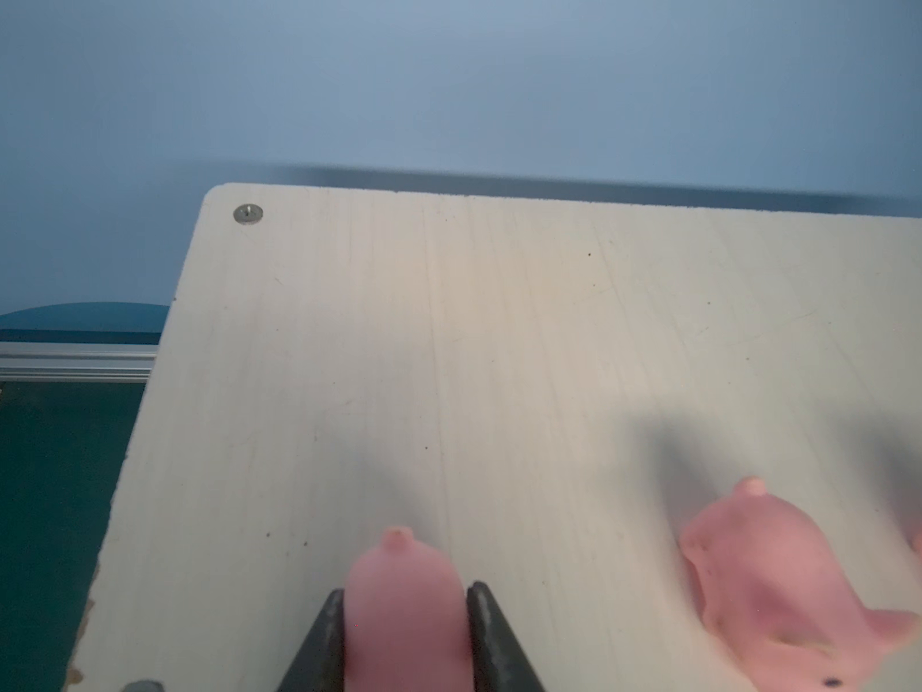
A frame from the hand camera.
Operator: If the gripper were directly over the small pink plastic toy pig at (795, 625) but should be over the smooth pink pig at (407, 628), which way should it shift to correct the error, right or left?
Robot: left
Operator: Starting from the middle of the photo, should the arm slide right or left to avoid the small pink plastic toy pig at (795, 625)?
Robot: left
